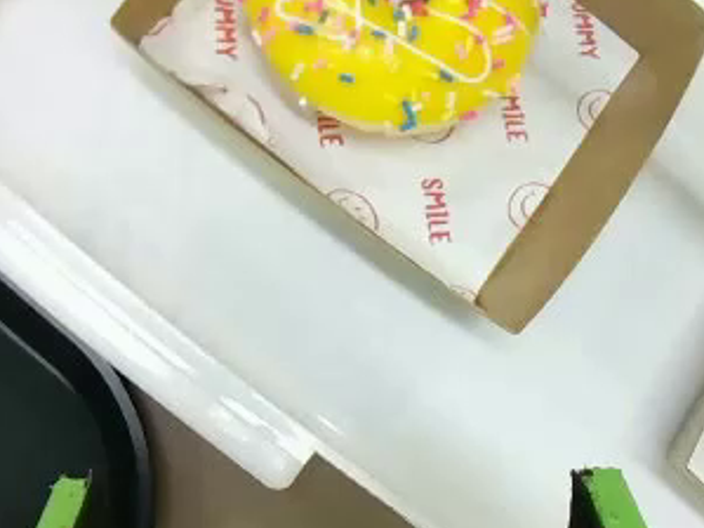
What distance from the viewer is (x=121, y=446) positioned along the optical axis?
0.763 feet

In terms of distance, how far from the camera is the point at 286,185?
256 millimetres

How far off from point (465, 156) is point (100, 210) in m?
0.111

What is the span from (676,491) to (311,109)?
16.3 cm

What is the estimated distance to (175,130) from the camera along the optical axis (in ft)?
0.832

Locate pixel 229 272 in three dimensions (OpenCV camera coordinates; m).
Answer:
(-0.036, 0.003, 0.248)

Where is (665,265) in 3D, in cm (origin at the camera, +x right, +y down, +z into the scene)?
(9.9, 0.1, 25.9)

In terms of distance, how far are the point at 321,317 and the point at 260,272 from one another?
0.072 ft

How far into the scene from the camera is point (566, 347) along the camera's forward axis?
0.253 meters

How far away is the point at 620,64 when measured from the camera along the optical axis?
264 mm

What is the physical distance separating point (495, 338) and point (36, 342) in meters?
0.134

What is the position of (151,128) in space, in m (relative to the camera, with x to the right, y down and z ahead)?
(-0.061, -0.041, 0.253)

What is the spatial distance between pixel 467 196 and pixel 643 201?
0.190 feet

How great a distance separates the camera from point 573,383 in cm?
25.1

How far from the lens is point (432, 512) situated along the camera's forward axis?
0.780 ft

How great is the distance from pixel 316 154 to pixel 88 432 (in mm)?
105

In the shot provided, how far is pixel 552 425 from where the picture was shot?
0.816 feet

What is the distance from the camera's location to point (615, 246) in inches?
10.15
